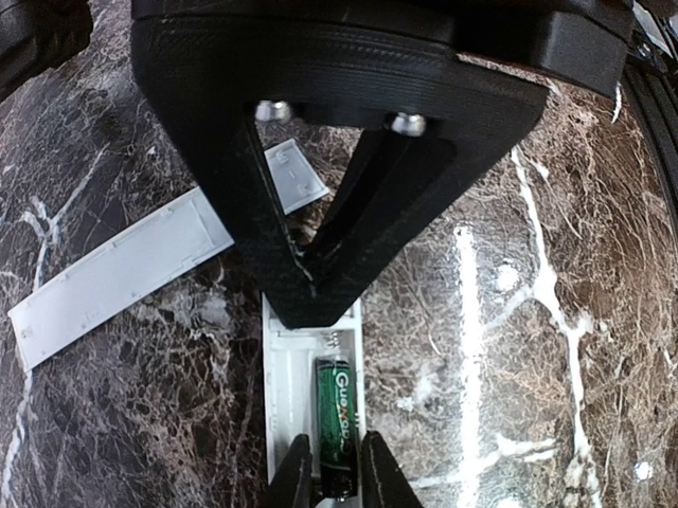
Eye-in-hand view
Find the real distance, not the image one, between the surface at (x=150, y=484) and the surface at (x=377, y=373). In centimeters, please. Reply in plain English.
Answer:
As the crow flies, the surface at (x=150, y=484) to the surface at (x=377, y=373) is 9.6 cm.
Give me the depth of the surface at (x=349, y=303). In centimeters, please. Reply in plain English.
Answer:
Measured from the camera, the surface at (x=349, y=303) is 9.3 cm away.
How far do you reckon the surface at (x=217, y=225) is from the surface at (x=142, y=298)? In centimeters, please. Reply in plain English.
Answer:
The surface at (x=142, y=298) lies at a distance from the surface at (x=217, y=225) of about 4.1 cm.
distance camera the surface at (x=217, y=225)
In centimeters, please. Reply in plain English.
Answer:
Along the camera's viewing axis, the surface at (x=217, y=225) is 13.2 cm out.
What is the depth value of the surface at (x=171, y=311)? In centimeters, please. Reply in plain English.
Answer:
The range from the camera to the surface at (x=171, y=311) is 12.5 cm.
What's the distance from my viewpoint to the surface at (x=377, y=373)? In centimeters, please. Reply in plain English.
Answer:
From where the picture was taken, the surface at (x=377, y=373) is about 12.2 cm away.
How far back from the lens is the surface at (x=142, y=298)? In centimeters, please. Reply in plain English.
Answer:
The depth of the surface at (x=142, y=298) is 12.5 cm.
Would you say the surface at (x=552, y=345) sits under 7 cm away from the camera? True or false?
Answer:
False.
